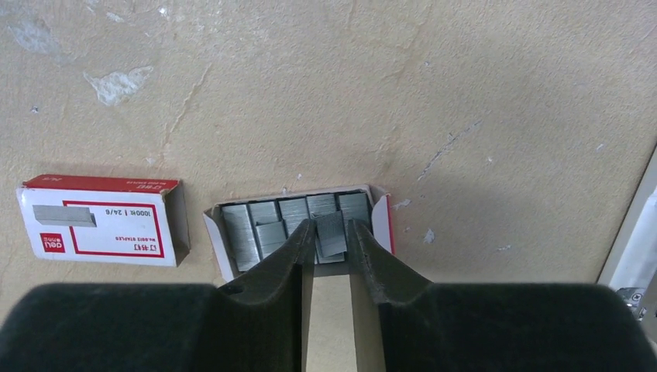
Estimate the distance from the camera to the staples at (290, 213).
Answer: Approximately 15.3 cm
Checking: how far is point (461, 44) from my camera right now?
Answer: Approximately 13.2 cm
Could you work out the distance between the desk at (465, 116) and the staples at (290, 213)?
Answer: Approximately 8.6 cm
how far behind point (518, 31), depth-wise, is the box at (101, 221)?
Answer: Approximately 2.1 cm
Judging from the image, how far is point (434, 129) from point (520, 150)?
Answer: Approximately 3.9 cm
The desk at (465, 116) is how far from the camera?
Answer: Approximately 14.1 cm
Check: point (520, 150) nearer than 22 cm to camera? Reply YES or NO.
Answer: YES
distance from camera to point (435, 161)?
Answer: Approximately 14.9 cm
